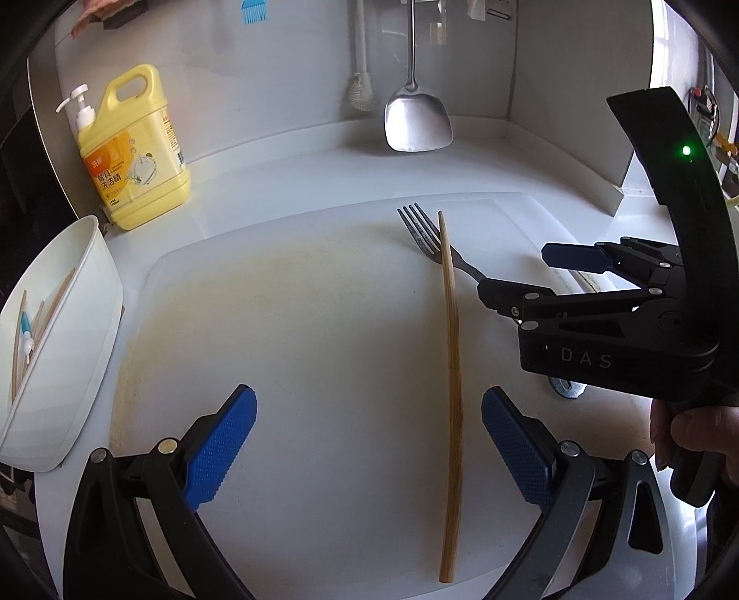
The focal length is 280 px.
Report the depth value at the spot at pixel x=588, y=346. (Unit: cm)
7.4 centimetres
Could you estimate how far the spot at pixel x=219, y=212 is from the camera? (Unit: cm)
27.6 centimetres
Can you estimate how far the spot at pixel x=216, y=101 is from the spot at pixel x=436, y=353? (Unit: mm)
421 millimetres
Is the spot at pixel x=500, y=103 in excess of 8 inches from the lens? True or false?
True
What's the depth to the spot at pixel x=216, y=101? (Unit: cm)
27.4 centimetres
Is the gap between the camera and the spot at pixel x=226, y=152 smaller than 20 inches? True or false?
True
